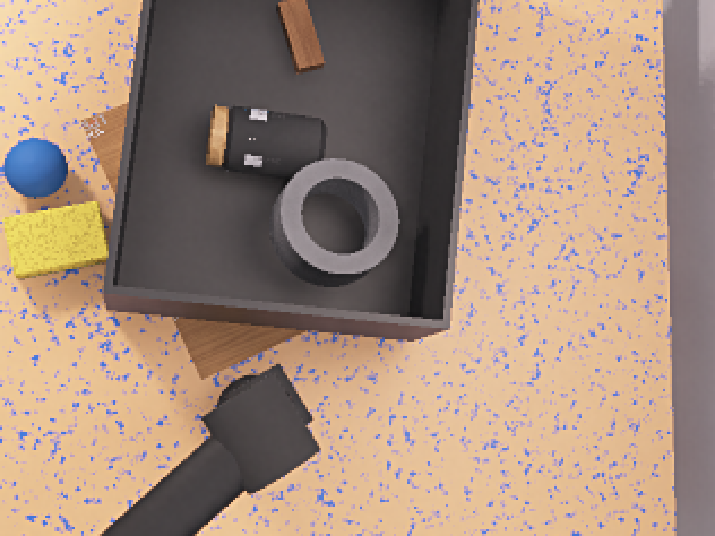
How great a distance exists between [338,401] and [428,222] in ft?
0.66

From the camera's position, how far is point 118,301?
1.22 m

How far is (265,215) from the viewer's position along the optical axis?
1354 millimetres

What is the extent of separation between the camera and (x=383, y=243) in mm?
1271

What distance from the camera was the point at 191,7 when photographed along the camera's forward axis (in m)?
1.37

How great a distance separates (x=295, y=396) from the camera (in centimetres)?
114.7

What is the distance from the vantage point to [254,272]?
134.5 centimetres

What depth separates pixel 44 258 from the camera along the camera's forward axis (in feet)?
4.22

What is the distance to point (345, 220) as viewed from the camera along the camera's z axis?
1.37 metres

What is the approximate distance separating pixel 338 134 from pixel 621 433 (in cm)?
43.2

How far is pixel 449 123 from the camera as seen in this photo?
127.6 cm

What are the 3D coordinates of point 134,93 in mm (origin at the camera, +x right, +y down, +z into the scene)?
(-190, -151, 1179)

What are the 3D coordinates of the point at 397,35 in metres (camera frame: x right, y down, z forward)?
(0.042, -0.246, 1.397)

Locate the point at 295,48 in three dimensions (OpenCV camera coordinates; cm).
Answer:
(-6.2, -22.2, 135.5)
